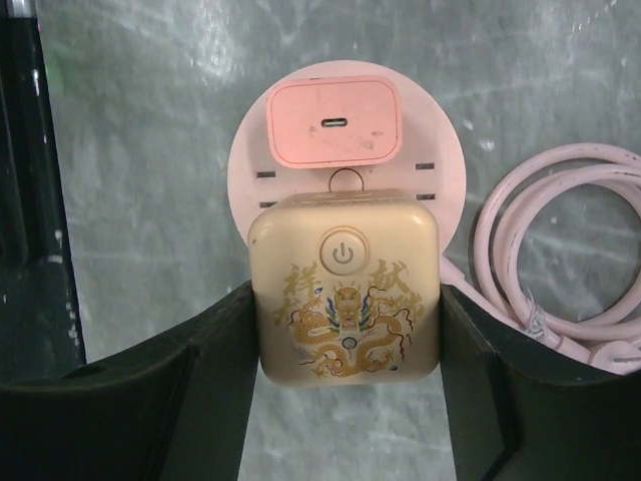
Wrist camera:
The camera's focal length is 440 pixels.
Would the round pink socket hub @ (439, 150) be to the left of the fingers in this picture? Write 1 for yes and 0 for no.
0
So, the square gold plug @ (344, 291) or the small pink charger @ (334, 122), which would you say is closer to the gripper's fingertips?
square gold plug
in the picture, is the square gold plug @ (344, 291) down or up relative to the round pink socket hub @ (439, 150)?
down
Determine whether a 30 mm forward translation of the gripper moves the fingertips beyond the point level with the round pink socket hub @ (439, 150). Write 1 for yes and 0 for no.
0
